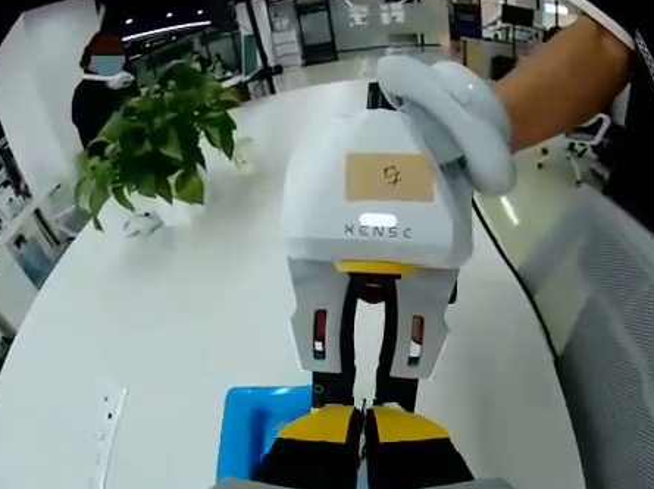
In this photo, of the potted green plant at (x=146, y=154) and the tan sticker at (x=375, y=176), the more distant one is the potted green plant.
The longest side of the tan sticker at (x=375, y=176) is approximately 0.025 m.
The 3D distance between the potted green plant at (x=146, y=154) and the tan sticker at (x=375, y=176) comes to 0.538 m.
